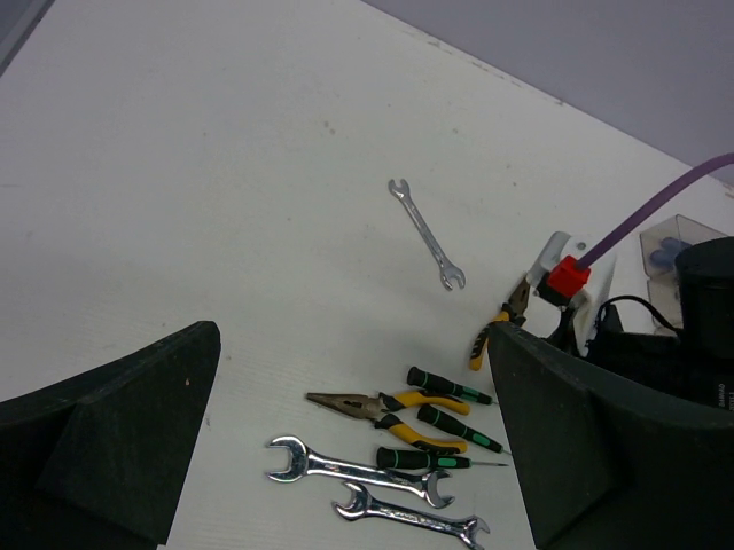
Q1. Along the approach vector, what's the offset from the TCP to the silver wrench seen at x=362, y=507? Tell me briefly.
A1. Close to 1.1 cm.

Q2. Is the pliers seen at x=362, y=407 beyond where the jaws end up after a 4 cm advance along their pointing direction? (Y/N)
A2. Y

